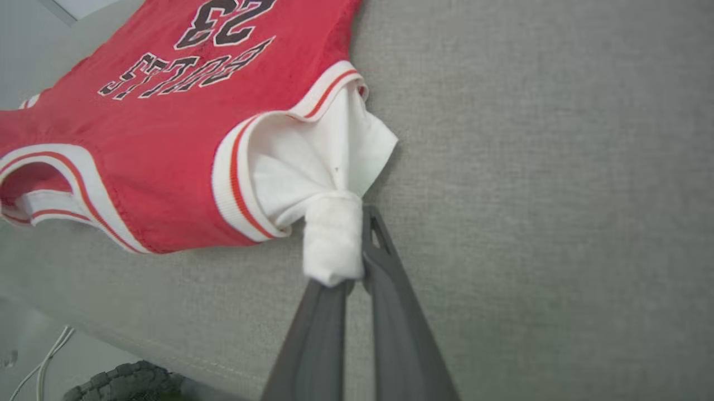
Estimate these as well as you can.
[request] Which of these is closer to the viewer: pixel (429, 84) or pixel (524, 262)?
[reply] pixel (524, 262)
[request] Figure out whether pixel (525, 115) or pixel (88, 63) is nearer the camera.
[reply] pixel (525, 115)
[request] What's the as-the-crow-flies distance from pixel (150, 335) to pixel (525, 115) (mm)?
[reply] 256
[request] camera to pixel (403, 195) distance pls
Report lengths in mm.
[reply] 147
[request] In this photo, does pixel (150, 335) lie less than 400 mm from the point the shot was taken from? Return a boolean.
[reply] True
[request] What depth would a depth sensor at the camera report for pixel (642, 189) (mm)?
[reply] 121
